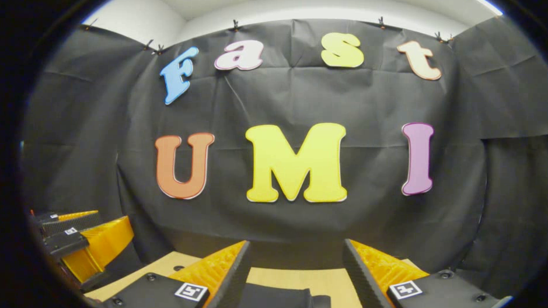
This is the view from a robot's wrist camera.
Query: What is the distance between the spot at (392, 130) and the spot at (192, 205), measured point to point in cm? Digits only.
Result: 64
Query: From the spot at (298, 163), how far is the spot at (428, 72) in cm? Digits only.
Result: 59
Query: From where this photo was taken, how far away is the spot at (428, 72) in cm? Digits only.
Result: 42
Query: what is distance of the spot at (351, 49) to the camera
Use cm. Digits only.
Result: 48
Query: Give an estimate of the distance between the spot at (243, 179) and the spot at (339, 119). Use cm. Digits only.
Result: 32
Query: What distance separates the spot at (339, 119) from the camera in cm? Digits only.
Result: 46
Query: what is distance of the spot at (243, 179) to the camera
Use cm. Digits only.
Result: 51
